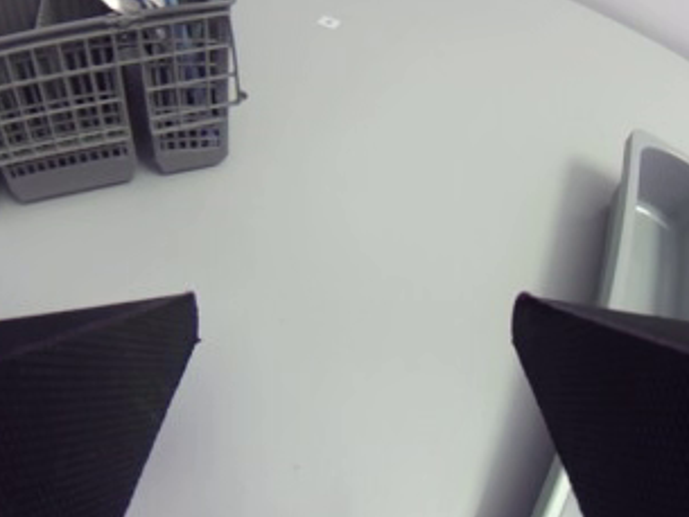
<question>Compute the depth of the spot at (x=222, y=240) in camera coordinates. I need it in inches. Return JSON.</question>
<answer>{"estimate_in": 12.0}</answer>
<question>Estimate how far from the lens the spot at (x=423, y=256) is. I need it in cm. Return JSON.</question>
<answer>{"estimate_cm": 31.8}</answer>
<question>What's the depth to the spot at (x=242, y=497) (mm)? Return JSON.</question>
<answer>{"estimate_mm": 230}</answer>
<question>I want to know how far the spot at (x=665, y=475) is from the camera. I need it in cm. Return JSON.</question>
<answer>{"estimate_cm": 5.5}</answer>
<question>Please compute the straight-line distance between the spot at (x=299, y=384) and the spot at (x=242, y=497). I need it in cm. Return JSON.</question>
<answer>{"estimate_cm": 6.8}</answer>
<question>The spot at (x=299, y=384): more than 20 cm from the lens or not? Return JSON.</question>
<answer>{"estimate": true}</answer>
